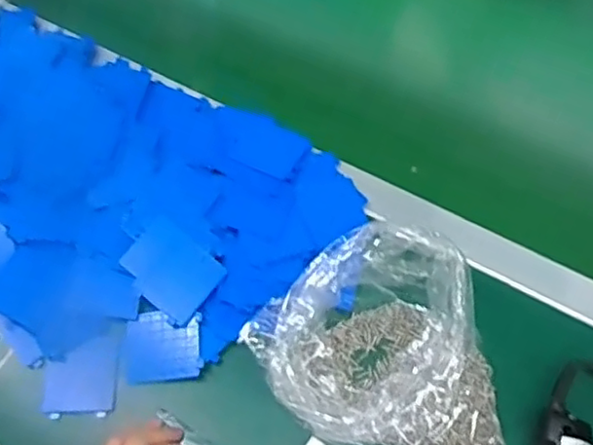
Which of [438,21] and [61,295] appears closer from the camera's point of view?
[61,295]

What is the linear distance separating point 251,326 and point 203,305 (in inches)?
1.85

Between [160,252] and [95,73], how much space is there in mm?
224

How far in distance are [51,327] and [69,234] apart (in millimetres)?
87

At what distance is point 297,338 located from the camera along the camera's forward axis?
53.9cm

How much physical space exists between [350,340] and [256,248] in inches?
4.52

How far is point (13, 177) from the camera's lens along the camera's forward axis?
60.3 cm

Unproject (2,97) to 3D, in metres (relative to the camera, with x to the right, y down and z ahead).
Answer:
(-0.304, -0.128, 0.646)

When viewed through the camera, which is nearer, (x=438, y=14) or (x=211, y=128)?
(x=211, y=128)

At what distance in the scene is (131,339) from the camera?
55.5 centimetres

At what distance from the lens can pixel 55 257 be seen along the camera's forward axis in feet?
1.903

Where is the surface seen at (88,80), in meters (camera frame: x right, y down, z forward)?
(-0.219, -0.148, 0.661)

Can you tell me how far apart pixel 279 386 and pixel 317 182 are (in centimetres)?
20.6

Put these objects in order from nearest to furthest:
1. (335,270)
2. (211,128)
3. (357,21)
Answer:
(335,270) → (211,128) → (357,21)

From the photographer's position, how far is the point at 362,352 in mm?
552

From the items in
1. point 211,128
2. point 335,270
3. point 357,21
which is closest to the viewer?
point 335,270

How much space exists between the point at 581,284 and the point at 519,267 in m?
0.068

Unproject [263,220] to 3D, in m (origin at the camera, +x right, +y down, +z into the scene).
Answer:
(-0.032, -0.002, 0.593)

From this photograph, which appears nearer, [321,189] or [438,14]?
[321,189]

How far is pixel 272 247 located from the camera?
0.578 m

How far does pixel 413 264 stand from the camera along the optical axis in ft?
1.801

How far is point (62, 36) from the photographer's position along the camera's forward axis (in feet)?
2.296

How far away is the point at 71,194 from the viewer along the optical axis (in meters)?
0.592
